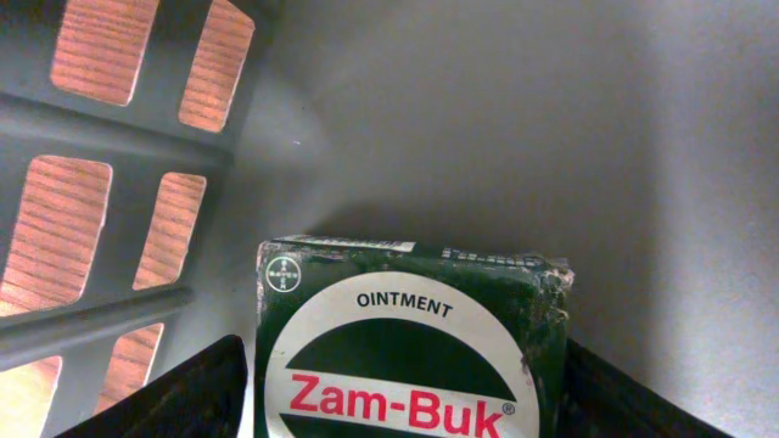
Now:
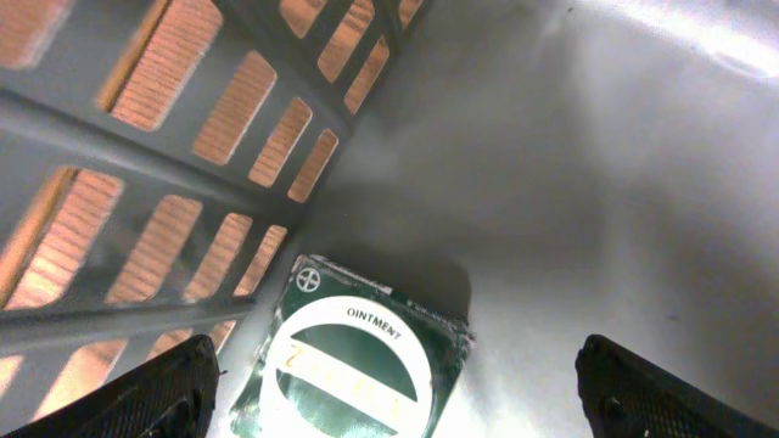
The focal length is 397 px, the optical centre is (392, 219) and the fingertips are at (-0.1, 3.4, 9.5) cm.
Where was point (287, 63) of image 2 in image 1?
out of view
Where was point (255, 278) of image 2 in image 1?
[170, 257]
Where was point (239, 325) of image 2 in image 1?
[171, 329]
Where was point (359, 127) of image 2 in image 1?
[288, 5]
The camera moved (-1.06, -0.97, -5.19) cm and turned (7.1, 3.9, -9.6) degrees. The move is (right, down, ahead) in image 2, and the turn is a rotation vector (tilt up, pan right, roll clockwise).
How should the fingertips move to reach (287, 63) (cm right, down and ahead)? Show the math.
Match in image 1: out of view, so can't triangulate
Depth by eye ≈ 9.7 cm
Right of the camera = (x - centre x) * depth / focal length = (287 - 392) * 9.7 / 397 = -2.6 cm
Down from the camera = (y - centre y) * depth / focal length = (63 - 219) * 9.7 / 397 = -3.8 cm
Offset = (right, down, depth) - fingertips = (-2.6, -3.8, 9.7) - (-0.1, 3.4, 9.5) = (-2.5, -7.2, 0.2) cm
Would the fingertips close on that exact spot? no
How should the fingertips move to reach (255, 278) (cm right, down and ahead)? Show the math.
Match in image 1: (170, 257)
Lens distortion: small
Corrected for the turn = (170, 257) rotated by (-7.1, -3.9, 9.6) degrees = (122, 268)
Parallax in x = 122 - 255 = -133 px
Pixels from centre = 122 - 392 = -270 px
Depth = (focal length * move right - pixels from centre * move ahead) / parallax = (397 * (-1.06) - (-270) * (-5.19)) / (-133) = (-420.82 - 1401.3) / (-133) = -1822.12 / (-133) = 13.7 cm
Right of the camera = (x - centre x) * depth / focal length = (255 - 392) * 13.7 / 397 = -4.7 cm
Down from the camera = (y - centre y) * depth / focal length = (278 - 219) * 13.7 / 397 = 2.0 cm
Offset = (right, down, depth) - fingertips = (-4.7, 2.0, 13.7) - (-0.1, 3.4, 9.5) = (-4.6, -1.4, 4.2) cm
Would the fingertips close on that exact spot? no
